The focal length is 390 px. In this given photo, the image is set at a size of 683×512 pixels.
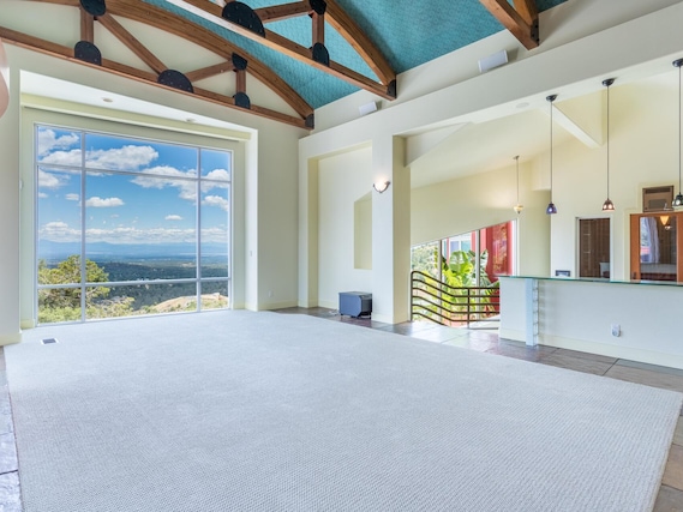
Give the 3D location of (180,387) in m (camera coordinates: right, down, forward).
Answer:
(-1.54, 1.26, 3.72)

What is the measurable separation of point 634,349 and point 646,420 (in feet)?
6.63

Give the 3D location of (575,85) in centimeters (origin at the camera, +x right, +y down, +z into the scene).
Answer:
(292, -213, 496)

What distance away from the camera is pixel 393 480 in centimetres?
223

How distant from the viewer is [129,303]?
24.1 feet

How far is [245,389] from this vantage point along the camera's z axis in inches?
145

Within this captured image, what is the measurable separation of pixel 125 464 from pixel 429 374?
2842mm

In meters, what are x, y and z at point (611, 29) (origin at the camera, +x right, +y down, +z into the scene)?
(3.12, -2.63, 4.61)

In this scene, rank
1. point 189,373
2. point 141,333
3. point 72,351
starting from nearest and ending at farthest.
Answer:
point 189,373 → point 72,351 → point 141,333

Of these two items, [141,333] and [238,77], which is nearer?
[141,333]

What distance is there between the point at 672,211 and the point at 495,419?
7.98 m

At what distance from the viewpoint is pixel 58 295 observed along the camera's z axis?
6.63 metres

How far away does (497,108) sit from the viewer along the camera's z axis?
18.7 ft

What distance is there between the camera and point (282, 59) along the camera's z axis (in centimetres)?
769

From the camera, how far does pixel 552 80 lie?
5.06m

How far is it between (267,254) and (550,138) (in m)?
7.21

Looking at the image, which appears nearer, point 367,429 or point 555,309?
point 367,429

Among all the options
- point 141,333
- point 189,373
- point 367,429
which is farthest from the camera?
point 141,333

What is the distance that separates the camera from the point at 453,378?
4.02 meters

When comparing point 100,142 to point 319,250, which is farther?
point 319,250

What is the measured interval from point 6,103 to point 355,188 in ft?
19.3

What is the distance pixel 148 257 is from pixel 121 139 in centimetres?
223

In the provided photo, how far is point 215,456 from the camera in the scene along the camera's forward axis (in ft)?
8.15
